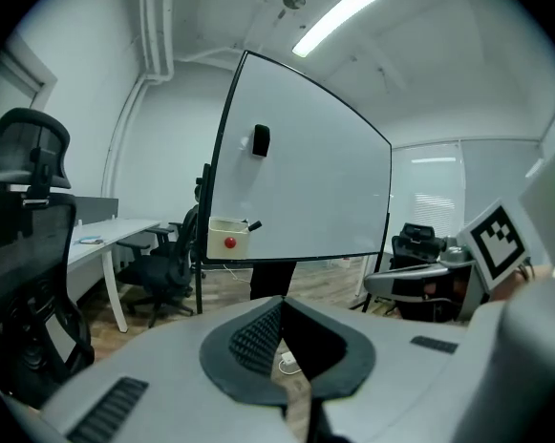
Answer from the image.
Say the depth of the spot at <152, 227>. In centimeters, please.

130.5 centimeters.

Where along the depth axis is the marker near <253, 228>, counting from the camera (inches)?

16.0 inches.

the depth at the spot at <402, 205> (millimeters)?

1863 millimeters.

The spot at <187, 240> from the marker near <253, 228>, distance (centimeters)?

93.3 centimeters.

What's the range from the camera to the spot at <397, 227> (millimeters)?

1918 millimeters.

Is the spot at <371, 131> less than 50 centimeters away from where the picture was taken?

No.

